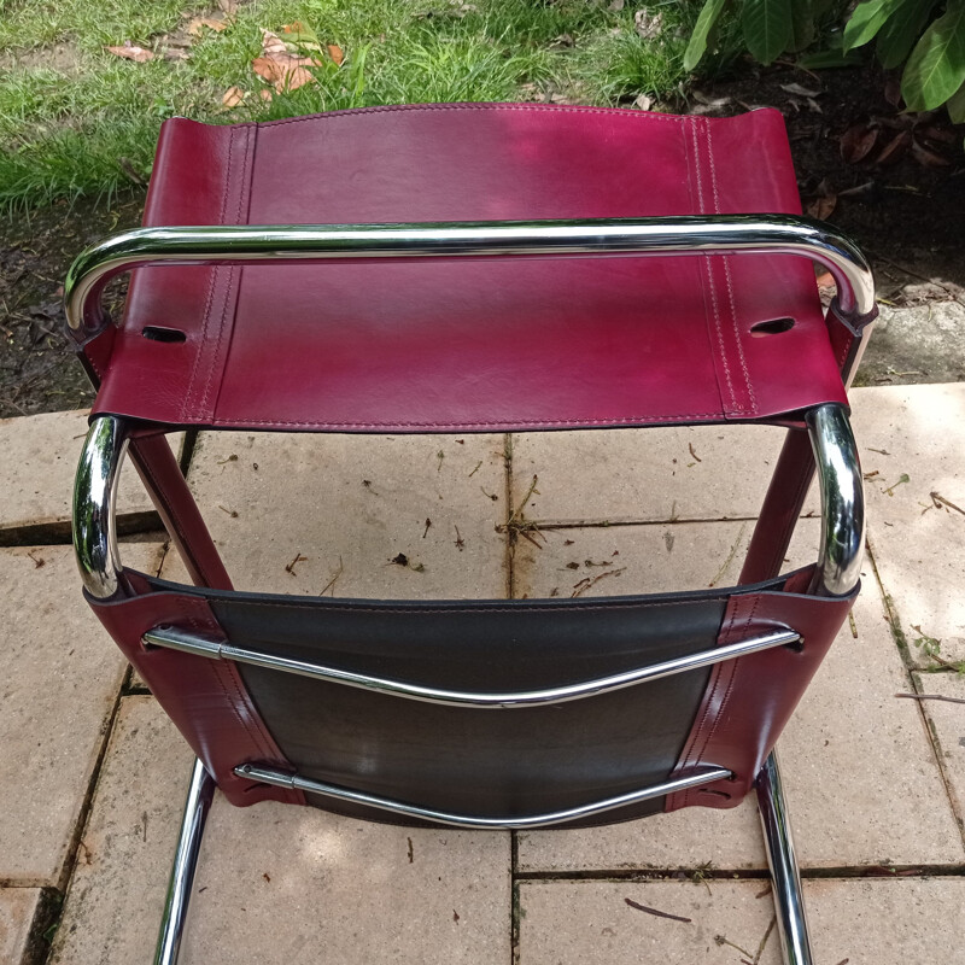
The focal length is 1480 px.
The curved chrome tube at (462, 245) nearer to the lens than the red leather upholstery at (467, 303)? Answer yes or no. Yes
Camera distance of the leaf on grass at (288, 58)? 2158 millimetres
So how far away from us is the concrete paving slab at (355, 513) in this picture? 1523 millimetres
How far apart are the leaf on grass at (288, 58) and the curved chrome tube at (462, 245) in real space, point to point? 1361 millimetres
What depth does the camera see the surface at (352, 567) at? 1479 millimetres
